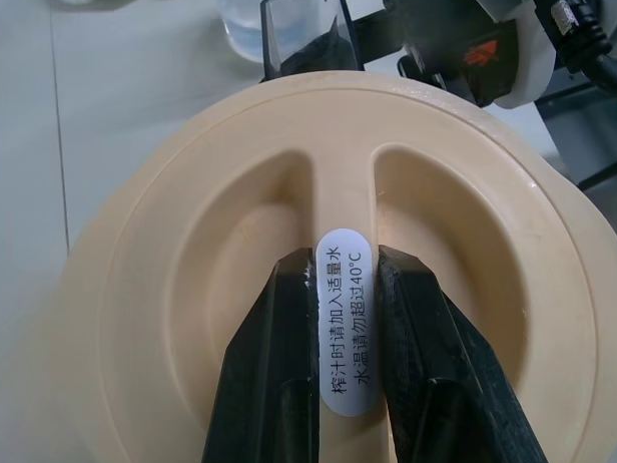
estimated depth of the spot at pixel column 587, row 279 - 9.6 cm
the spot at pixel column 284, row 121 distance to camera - 11.1 cm
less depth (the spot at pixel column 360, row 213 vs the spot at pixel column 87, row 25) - the spot at pixel column 360, row 213
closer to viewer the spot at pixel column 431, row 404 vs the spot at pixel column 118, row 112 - the spot at pixel column 431, row 404
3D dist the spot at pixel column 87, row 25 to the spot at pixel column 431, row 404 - 40.3 cm
